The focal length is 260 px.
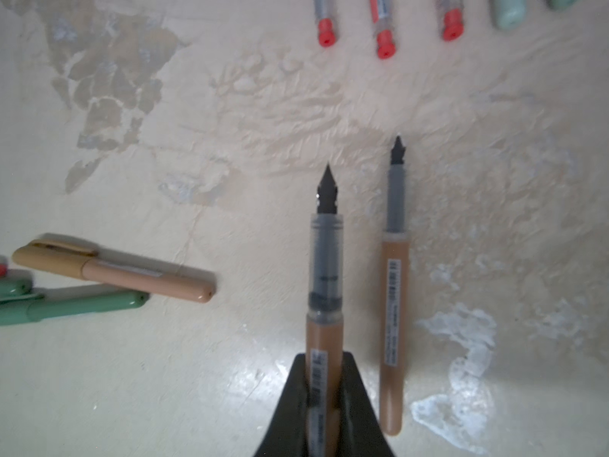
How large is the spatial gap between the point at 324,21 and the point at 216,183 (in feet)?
0.302

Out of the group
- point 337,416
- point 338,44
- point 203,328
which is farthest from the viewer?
point 203,328

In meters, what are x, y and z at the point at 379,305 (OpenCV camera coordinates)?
(0.036, 0.034, 0.120)

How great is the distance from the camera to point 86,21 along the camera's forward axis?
0.172 m

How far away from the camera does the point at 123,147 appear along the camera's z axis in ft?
0.539

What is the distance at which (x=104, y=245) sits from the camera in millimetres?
169

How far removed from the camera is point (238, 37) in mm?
140

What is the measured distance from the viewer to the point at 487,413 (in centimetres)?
10.6

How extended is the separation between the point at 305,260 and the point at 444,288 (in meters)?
0.066

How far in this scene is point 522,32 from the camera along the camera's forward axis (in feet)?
0.330

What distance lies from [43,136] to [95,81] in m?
0.054

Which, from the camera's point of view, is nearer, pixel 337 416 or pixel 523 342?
pixel 337 416

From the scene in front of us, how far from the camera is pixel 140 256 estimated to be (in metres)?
0.161

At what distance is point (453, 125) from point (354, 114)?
45 millimetres

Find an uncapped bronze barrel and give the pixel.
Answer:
(323, 328)

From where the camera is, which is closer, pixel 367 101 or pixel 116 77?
pixel 367 101

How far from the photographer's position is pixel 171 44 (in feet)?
0.502

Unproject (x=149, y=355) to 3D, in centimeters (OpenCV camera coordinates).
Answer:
(-9.0, 7.0, 16.0)
